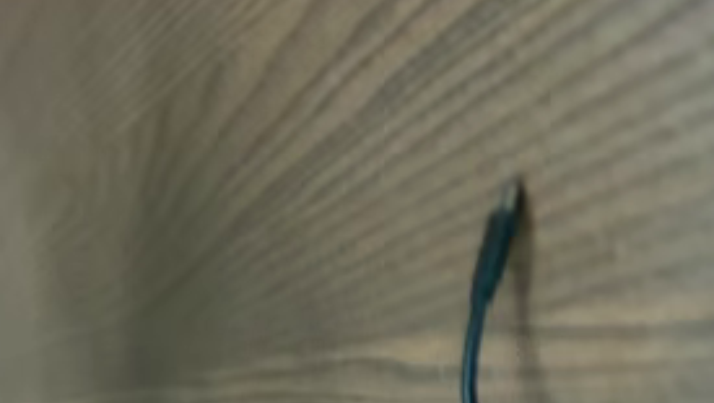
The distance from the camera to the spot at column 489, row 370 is 256 mm.
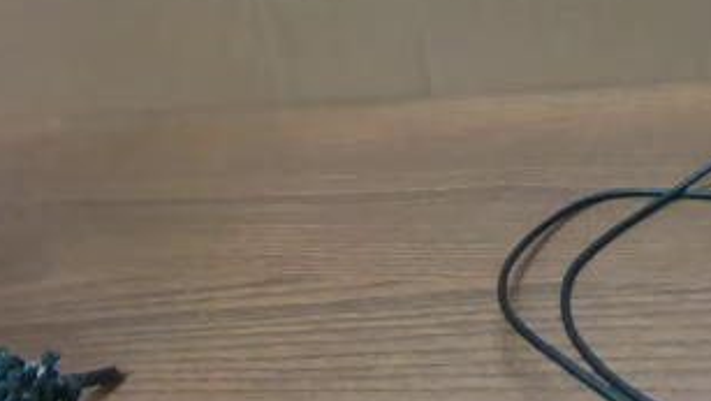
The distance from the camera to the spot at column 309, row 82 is 681 mm.
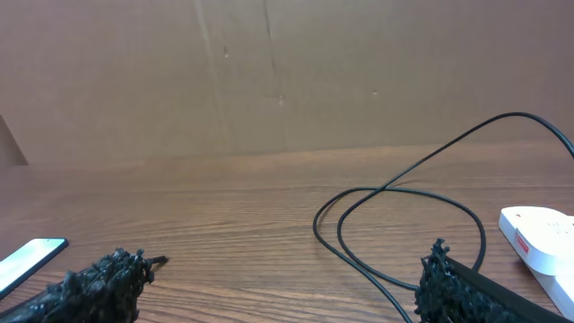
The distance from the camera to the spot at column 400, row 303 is 277 mm.
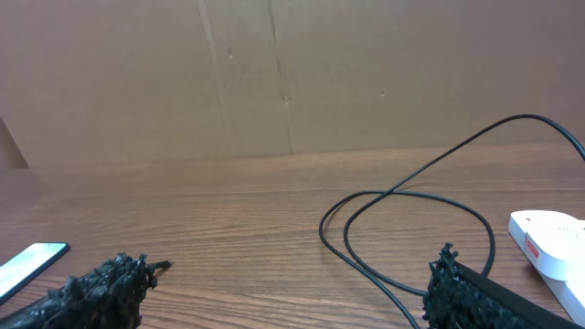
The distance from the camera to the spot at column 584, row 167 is 433 mm.
